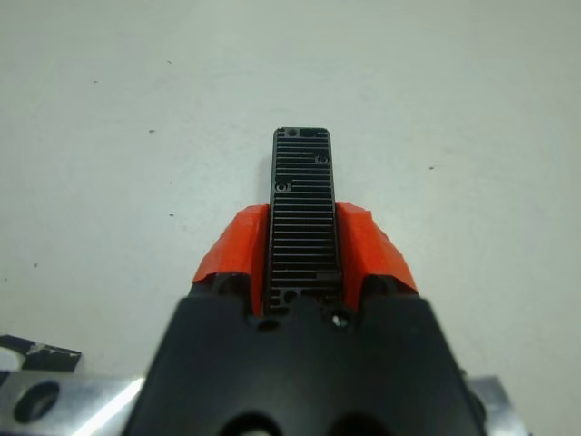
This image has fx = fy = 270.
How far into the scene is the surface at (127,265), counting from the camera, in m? 0.109 metres.
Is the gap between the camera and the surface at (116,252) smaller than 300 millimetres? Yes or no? Yes.
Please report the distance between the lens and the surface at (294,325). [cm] 5.5 centimetres.
